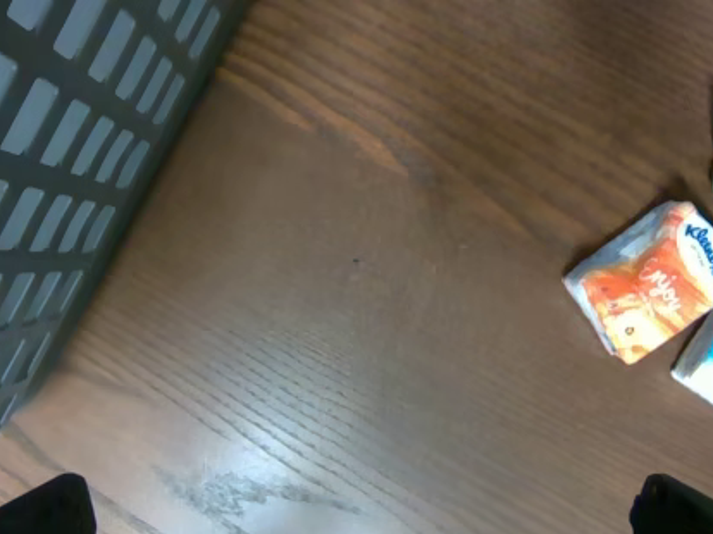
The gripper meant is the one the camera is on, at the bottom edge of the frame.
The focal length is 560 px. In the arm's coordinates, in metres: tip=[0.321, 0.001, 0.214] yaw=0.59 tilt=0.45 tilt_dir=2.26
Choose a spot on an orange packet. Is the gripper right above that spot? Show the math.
Orange packet: at (660, 274)
Spot straight below the gripper: (372, 370)
Gap right in the picture: about 0.140 m
Gap up in the picture: about 0.053 m
Picture right, in the arm's axes = (cos(yaw), sin(yaw)) = (cos(0.59), sin(0.59)) = (0.831, 0.556)
Picture up, in the arm's axes = (-sin(yaw), cos(yaw)) = (-0.556, 0.831)
Move = gap right * picture right + gap up * picture up = 0.140 * (0.831, 0.556) + 0.053 * (-0.556, 0.831) = (0.087, 0.122) m
Goal = tip + move = (0.321, 0.001) + (0.087, 0.122) = (0.408, 0.123) m
Distance to move = sqrt(0.087^2 + 0.122^2) = 0.150 m
Lined up (within 0.02 m)? 0.150 >= 0.02, so no
